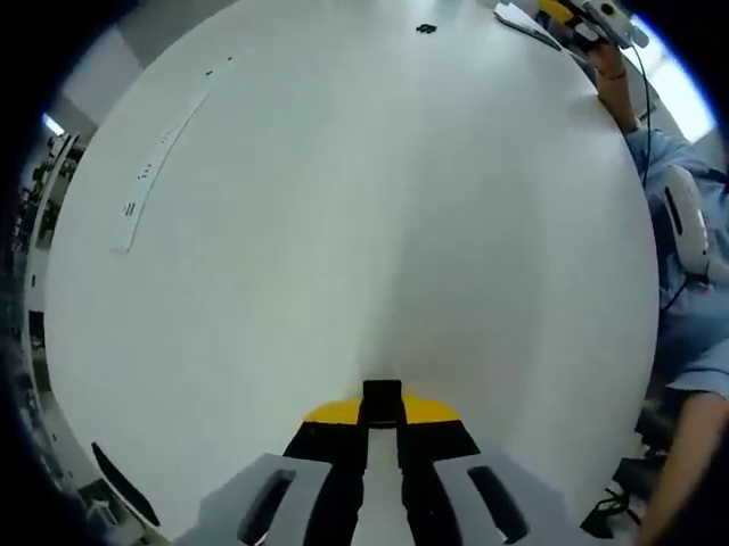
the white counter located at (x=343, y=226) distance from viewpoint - 13.2 centimeters
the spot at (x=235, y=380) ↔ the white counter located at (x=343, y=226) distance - 11.3 centimeters
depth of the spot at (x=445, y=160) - 13.9 centimeters
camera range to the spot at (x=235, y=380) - 12.0 centimeters
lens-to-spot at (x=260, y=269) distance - 12.8 centimeters
